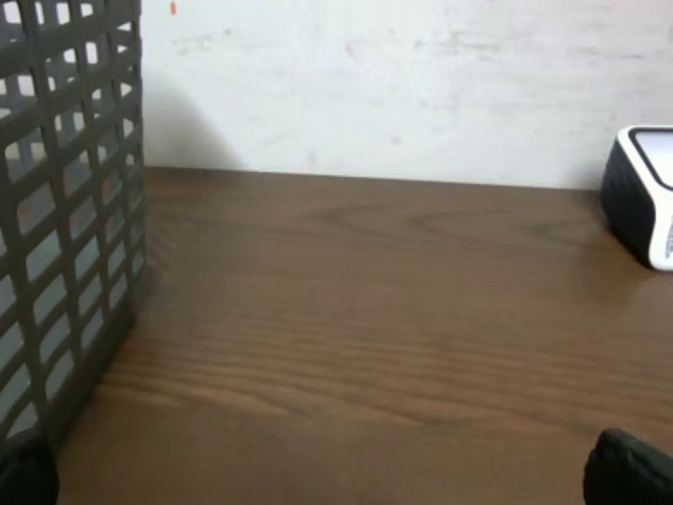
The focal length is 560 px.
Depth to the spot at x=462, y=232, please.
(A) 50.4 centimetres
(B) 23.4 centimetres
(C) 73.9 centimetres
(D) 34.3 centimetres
A
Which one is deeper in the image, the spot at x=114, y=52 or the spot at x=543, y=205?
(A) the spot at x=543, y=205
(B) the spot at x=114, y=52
A
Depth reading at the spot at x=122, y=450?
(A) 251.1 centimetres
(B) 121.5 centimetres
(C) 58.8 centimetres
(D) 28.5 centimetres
D
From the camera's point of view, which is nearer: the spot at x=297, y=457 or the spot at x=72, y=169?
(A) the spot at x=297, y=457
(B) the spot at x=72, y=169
B
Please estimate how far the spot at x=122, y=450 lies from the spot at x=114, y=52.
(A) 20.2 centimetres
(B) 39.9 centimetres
A
